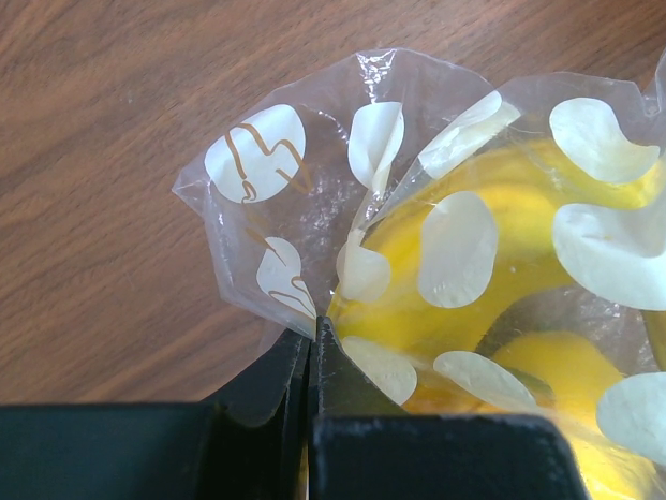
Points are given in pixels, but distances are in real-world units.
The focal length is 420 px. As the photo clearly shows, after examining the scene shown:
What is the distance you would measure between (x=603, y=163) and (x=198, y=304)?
6.94 inches

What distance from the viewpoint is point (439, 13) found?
6.52 inches

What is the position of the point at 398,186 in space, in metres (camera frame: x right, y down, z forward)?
(0.024, -0.023, 0.154)

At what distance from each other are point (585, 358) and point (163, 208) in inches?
7.00

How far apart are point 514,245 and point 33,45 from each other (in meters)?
0.206

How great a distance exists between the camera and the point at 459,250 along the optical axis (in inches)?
5.53

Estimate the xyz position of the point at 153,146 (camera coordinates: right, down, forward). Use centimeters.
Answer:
(-7.8, -4.5, 18.1)

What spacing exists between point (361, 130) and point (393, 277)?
62 millimetres

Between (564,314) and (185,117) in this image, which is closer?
(564,314)

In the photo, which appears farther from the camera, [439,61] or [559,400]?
[439,61]

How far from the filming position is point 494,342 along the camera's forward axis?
142 millimetres

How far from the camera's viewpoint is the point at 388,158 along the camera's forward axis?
15.8 centimetres

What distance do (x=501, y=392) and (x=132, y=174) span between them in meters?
0.172

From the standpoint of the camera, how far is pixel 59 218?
0.190m

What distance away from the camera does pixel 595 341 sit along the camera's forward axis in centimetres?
14.1

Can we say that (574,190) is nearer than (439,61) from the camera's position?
Yes

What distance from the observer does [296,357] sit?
101 mm

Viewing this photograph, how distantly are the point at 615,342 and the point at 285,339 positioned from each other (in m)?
0.112

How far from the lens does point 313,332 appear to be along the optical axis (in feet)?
0.402

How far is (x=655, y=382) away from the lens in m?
0.136

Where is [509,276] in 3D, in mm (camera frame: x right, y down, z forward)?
(60, 9, 140)
